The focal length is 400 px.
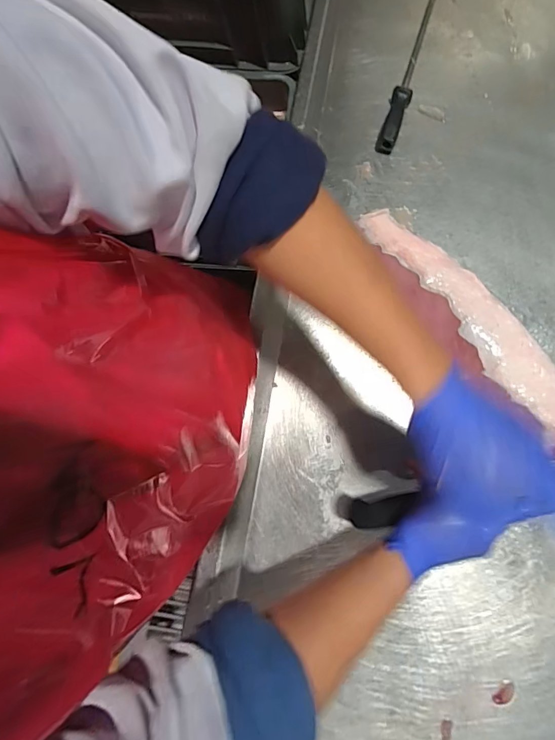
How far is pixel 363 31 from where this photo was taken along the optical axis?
0.643 metres

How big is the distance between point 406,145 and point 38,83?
60.5 centimetres

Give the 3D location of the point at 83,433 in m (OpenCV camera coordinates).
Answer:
(-0.108, 0.029, 0.266)

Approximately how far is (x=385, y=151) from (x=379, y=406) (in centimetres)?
42.6

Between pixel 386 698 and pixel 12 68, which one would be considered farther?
pixel 386 698

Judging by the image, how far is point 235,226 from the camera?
0.850 ft

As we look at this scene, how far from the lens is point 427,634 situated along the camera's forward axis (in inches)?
20.97

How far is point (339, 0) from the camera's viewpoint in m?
0.662

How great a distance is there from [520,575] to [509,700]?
0.121 meters

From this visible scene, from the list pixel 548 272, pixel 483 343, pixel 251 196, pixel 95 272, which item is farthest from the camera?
pixel 548 272

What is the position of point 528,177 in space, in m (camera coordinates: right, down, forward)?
(0.425, -0.326, 0.563)

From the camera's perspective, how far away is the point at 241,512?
56.6 cm

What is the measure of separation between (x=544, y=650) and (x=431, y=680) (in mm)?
136

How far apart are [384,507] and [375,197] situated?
454mm

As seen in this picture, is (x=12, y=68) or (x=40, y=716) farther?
(x=40, y=716)

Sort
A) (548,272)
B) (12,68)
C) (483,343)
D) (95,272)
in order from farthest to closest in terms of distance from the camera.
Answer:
(548,272), (483,343), (95,272), (12,68)

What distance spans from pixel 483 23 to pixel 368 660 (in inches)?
41.83

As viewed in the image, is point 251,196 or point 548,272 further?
point 548,272

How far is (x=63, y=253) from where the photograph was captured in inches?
10.08

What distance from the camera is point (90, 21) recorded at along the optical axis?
18.6 centimetres

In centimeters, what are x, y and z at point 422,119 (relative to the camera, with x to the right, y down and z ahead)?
(26.0, -45.3, 60.4)

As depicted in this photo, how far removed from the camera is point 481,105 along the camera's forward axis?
592 mm

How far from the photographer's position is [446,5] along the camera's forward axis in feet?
2.048
